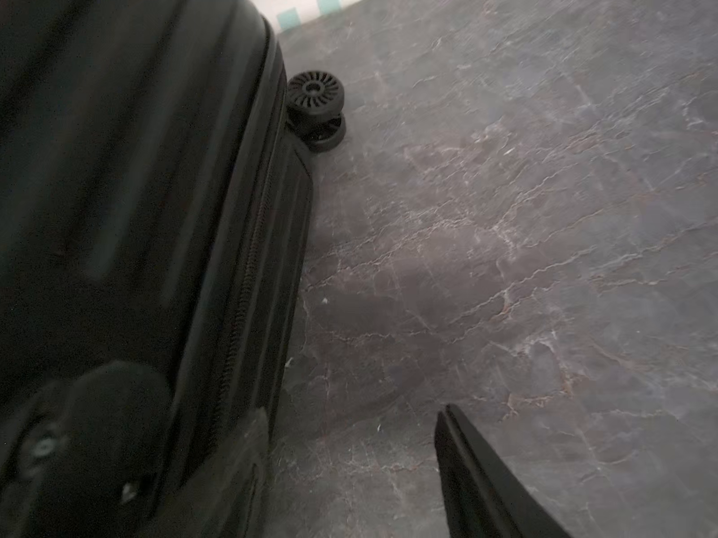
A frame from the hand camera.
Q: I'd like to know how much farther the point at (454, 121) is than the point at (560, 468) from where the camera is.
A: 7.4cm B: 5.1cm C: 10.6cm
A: C: 10.6cm
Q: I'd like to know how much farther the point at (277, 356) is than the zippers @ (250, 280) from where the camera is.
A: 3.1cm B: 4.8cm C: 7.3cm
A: A: 3.1cm
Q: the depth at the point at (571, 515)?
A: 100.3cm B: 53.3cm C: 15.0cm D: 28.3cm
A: C: 15.0cm
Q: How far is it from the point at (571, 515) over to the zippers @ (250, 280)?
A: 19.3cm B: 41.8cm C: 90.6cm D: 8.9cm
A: A: 19.3cm
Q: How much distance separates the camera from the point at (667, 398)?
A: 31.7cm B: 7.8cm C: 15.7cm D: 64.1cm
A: C: 15.7cm
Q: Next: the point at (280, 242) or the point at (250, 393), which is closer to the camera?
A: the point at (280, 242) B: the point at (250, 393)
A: B: the point at (250, 393)
